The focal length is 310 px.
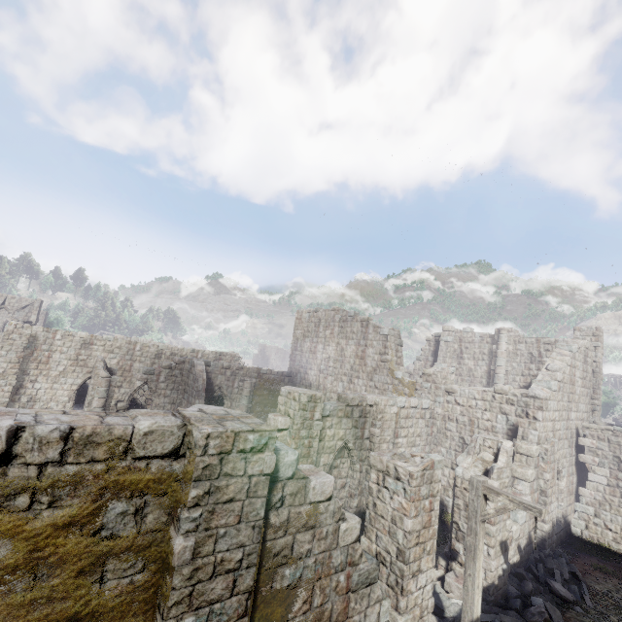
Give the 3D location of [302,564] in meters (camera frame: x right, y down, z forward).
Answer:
(-0.15, 4.63, 5.68)

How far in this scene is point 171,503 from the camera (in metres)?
4.30

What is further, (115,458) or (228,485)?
(228,485)

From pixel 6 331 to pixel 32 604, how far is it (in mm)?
22987

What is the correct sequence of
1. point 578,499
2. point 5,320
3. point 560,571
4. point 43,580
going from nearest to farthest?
point 43,580 → point 560,571 → point 578,499 → point 5,320

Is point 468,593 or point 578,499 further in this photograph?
point 578,499

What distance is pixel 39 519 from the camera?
3.48 metres

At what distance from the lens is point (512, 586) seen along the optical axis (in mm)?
10398

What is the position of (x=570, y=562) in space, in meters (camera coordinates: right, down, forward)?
(11.24, 10.90, 13.49)

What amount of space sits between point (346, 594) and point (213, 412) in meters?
4.76

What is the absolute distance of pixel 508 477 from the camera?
34.8 ft

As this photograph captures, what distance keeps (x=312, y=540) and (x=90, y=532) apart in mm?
3762

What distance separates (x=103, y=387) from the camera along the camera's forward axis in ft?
63.6

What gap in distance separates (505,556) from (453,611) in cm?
267

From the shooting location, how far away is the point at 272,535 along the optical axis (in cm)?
531

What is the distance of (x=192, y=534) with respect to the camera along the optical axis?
4.19m

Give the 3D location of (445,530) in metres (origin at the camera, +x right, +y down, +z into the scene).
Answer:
(6.57, 10.69, 15.17)

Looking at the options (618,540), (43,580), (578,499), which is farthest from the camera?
(578,499)

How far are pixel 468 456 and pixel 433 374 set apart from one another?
275 inches

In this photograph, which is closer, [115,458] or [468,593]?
[115,458]

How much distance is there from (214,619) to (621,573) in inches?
689

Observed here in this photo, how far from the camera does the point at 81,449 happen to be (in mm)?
3764

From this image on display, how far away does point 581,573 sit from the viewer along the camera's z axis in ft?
41.6
